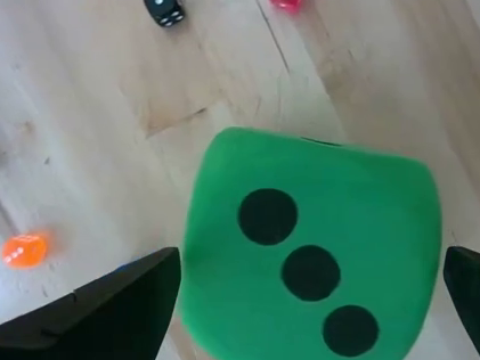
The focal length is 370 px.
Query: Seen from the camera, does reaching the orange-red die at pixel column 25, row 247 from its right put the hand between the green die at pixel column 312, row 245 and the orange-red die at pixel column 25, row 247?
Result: Yes.
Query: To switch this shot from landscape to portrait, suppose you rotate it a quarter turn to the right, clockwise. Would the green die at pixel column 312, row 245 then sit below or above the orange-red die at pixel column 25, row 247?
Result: Below.
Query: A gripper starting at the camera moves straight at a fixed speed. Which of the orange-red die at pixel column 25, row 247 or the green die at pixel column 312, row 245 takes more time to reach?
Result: The orange-red die.
